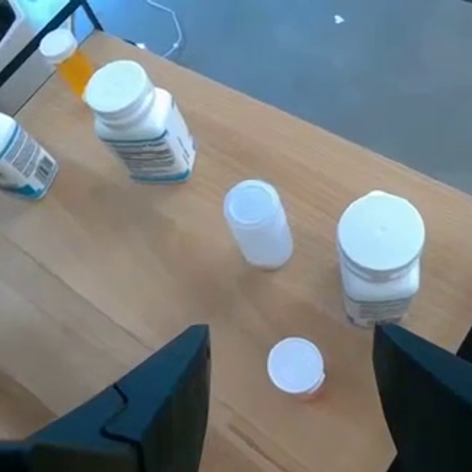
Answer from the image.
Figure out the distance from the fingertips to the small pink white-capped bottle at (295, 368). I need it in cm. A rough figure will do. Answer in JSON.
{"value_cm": 12}

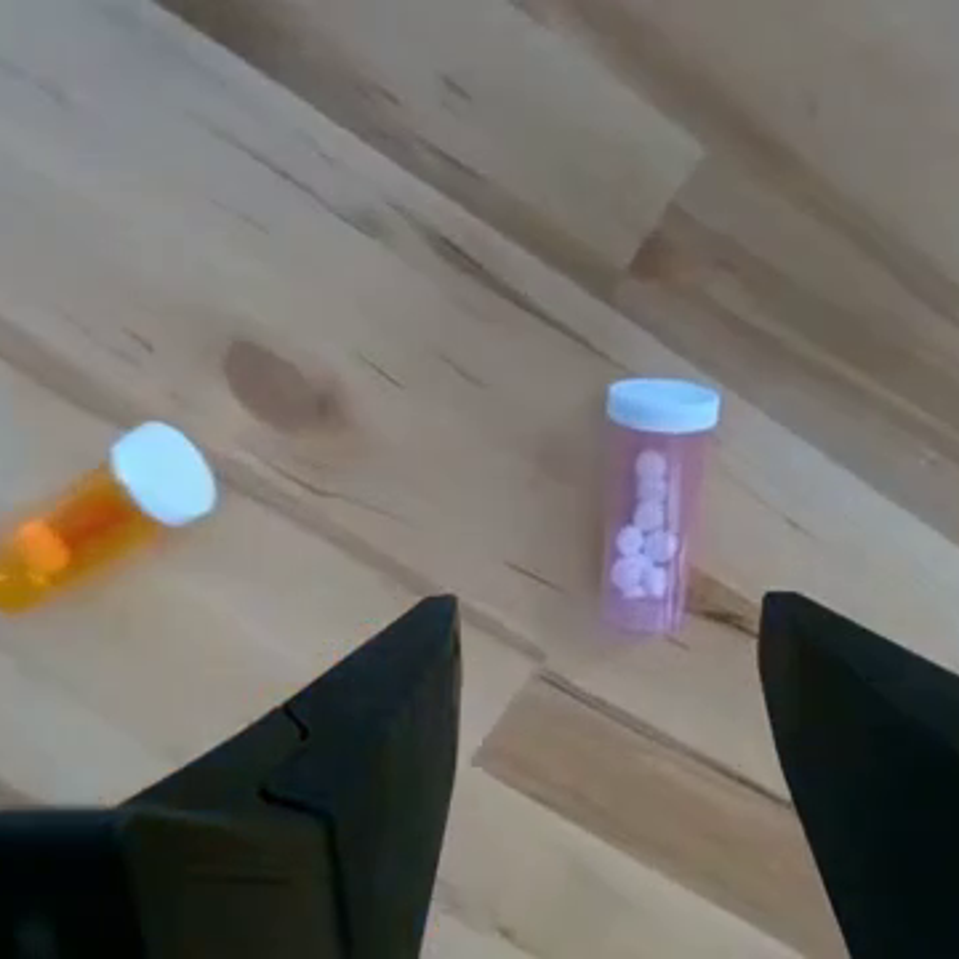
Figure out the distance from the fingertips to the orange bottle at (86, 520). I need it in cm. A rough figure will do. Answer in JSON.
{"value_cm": 18}

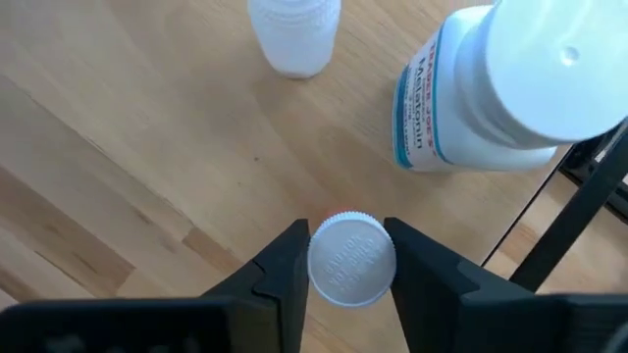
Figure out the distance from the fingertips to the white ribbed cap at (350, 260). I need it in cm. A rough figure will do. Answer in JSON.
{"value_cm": 2}

